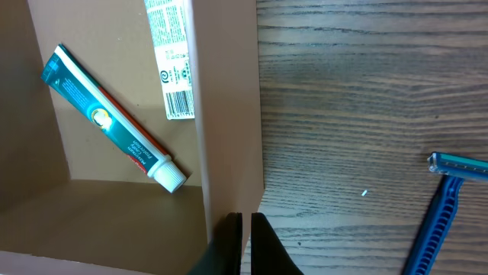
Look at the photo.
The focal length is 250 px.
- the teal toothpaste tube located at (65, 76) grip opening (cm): 2
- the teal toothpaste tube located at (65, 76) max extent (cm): 14
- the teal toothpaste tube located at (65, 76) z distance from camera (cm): 19
